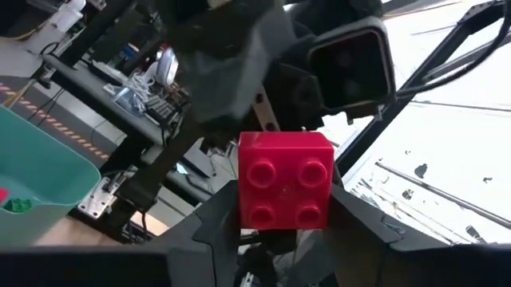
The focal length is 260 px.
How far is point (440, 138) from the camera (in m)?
3.621
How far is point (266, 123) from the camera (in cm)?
15.7
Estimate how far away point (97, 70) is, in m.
1.040
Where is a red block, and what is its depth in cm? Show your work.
Location: (284, 159)
Edge pixels: (285, 132), (285, 229)
Span in pixels = 229 - 132 = 97 px
True span: about 3.6 cm
Distance = focal length * true span / span in pixels = 260 * 3.6 / 97 = 9.6 cm
